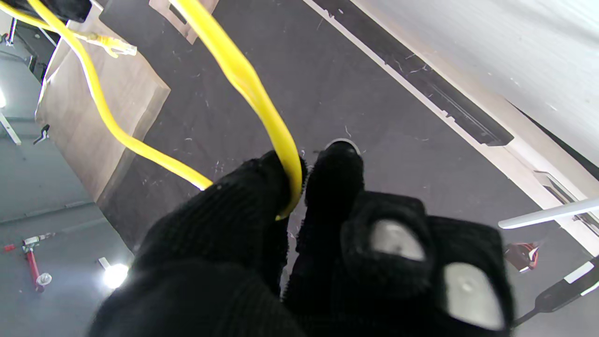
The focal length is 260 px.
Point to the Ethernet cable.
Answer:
(262, 107)

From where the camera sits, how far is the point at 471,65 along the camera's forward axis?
42.9 cm

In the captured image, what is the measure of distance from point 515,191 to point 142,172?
41.98 inches

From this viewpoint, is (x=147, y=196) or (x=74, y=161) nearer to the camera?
(x=147, y=196)

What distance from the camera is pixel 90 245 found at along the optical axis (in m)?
1.699

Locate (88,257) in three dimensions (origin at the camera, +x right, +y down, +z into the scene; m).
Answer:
(-1.362, 0.562, 1.637)

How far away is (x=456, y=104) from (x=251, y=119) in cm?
49.1

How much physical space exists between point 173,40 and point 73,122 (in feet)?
1.932

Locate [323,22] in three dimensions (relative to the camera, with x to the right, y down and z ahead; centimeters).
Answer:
(5.8, -34.9, 60.0)

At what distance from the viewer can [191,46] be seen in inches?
29.57

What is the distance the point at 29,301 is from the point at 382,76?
6.783 ft

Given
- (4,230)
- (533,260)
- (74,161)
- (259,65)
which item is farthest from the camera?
(4,230)

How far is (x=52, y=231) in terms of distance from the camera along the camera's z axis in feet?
5.623

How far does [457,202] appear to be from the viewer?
1.792 ft

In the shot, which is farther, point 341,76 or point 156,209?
point 156,209

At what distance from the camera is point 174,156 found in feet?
2.739

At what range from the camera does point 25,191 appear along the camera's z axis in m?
1.883

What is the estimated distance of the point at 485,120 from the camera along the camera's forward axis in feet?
1.652
